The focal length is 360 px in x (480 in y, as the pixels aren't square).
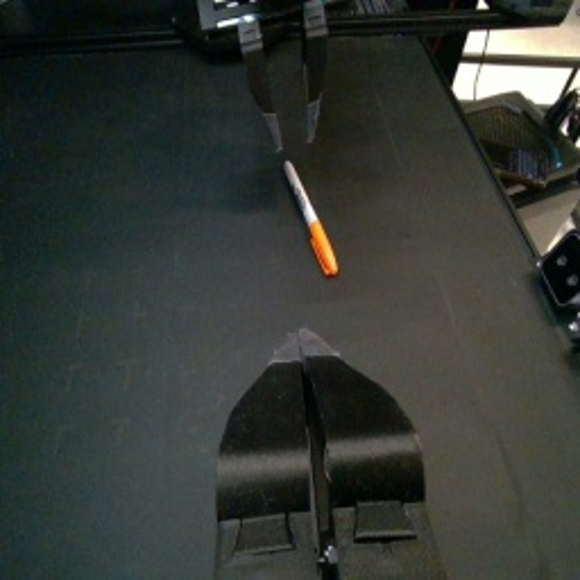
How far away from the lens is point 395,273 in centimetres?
36.8

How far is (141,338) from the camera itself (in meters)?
0.32

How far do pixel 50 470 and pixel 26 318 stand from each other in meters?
0.12

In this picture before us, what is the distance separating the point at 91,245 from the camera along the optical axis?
0.37 meters

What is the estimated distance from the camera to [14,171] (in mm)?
416

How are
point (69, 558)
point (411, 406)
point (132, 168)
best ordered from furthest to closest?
point (132, 168), point (411, 406), point (69, 558)

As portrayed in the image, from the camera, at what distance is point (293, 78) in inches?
20.45

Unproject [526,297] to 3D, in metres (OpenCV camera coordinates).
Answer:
(0.243, 0.003, 0.359)

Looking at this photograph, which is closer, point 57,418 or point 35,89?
point 57,418

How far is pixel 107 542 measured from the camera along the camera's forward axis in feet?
0.82

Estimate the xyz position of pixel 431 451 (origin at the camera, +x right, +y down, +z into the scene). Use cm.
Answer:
(11.6, 9.6, 28.7)

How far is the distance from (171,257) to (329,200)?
0.599ft

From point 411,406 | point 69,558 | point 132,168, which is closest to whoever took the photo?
point 69,558

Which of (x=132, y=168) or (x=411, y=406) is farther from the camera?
(x=132, y=168)

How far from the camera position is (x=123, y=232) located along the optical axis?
37.8 cm

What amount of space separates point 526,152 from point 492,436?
2.159 feet

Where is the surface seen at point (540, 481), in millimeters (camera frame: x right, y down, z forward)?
(200, 112, 280)

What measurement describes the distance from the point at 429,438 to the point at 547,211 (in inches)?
25.98

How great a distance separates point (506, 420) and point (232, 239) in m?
0.29

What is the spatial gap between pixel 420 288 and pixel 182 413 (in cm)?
24.4

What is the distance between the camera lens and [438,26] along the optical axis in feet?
1.99

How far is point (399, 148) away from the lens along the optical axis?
0.46m
